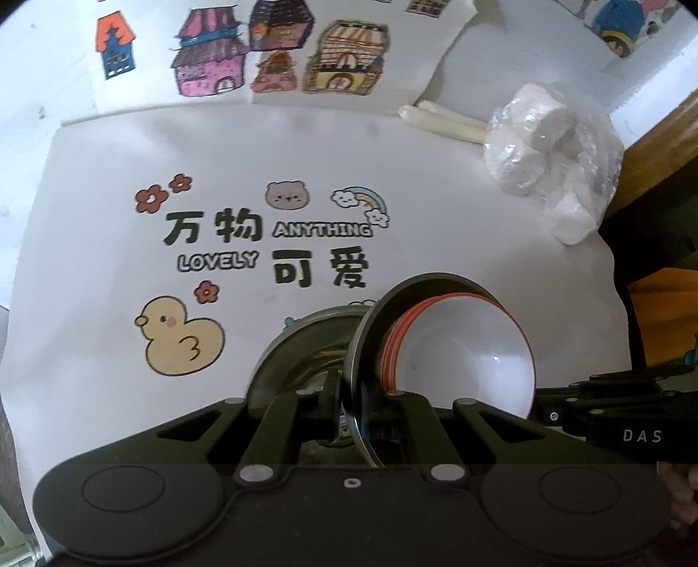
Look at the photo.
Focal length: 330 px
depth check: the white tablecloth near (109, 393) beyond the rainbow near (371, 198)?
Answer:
No
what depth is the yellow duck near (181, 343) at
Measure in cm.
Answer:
22.0 cm
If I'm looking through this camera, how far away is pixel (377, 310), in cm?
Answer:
15.6 cm
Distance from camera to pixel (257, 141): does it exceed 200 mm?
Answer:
Yes
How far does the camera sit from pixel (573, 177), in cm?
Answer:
31.2 cm
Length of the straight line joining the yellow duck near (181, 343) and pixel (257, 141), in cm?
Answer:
20.9 cm
